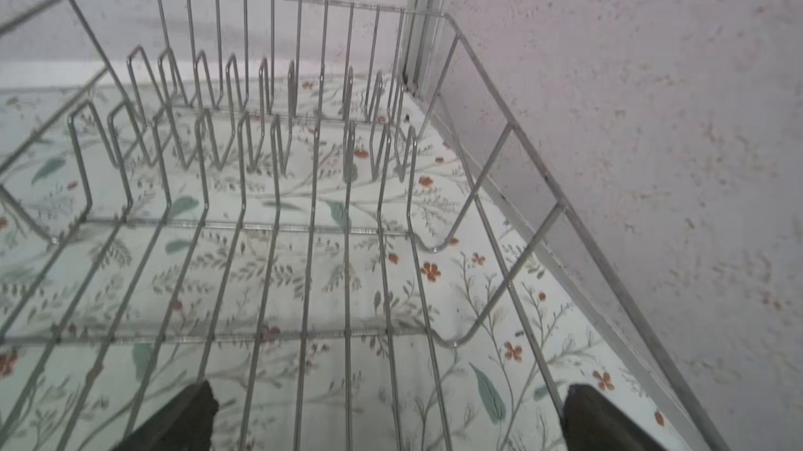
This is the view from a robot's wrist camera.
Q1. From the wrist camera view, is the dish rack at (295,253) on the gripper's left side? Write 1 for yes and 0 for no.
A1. 1

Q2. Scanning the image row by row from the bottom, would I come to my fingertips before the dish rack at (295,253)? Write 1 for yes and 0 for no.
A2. 1

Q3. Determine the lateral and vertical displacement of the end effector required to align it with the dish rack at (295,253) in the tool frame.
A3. 0.072 m left, 0.075 m down

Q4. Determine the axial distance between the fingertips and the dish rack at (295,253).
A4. About 0.174 m

